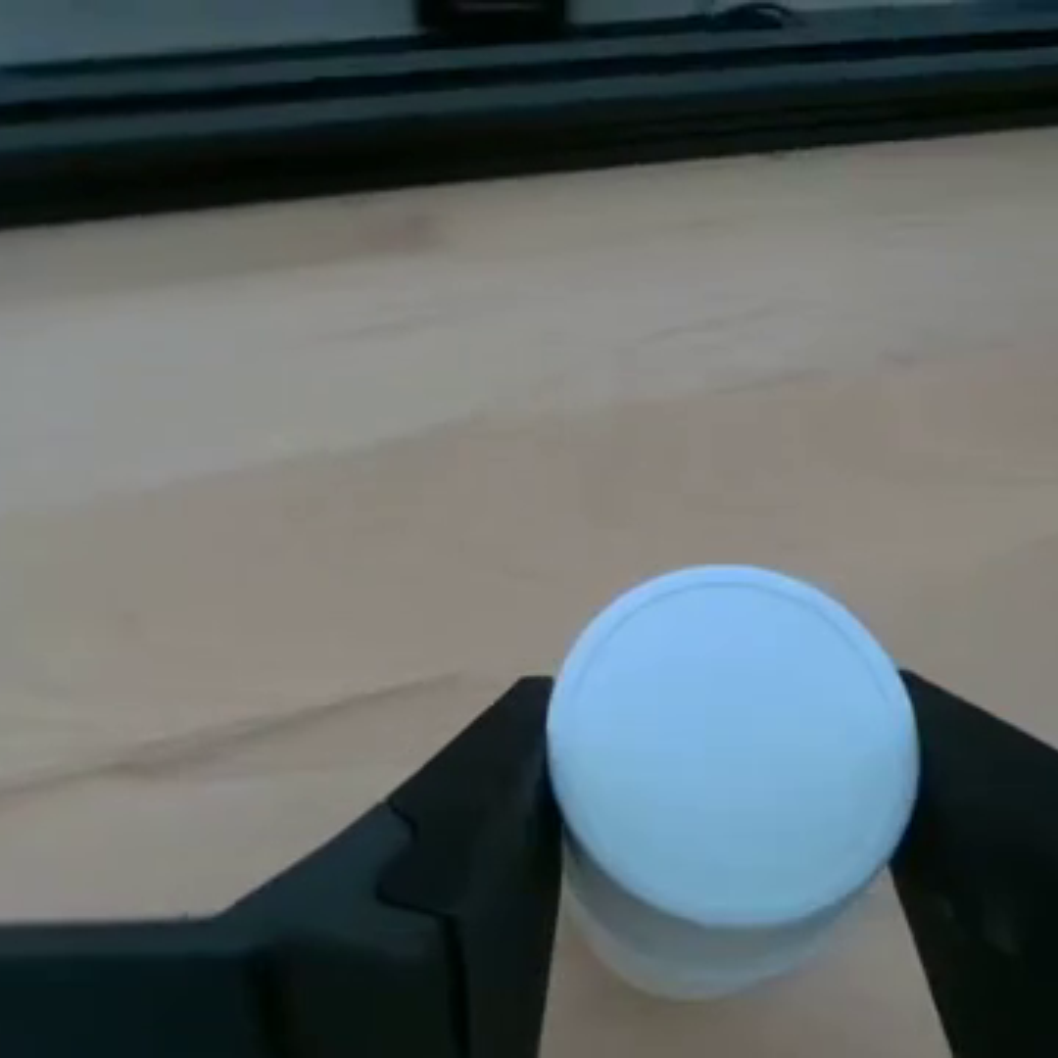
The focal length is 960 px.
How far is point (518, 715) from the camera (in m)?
0.094
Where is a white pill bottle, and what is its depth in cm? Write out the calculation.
Position in the image: (730, 739)
Edges: (556, 803), (917, 750)
Size in the image = √((917 − 556)² + (803 − 750)²) = 365 px
Actual size ≈ 3.4 cm
Distance = focal length × actual size / size in the image = 960 × 3.4 / 365 = 8.9 cm
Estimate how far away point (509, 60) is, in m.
0.217
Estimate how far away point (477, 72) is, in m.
0.215
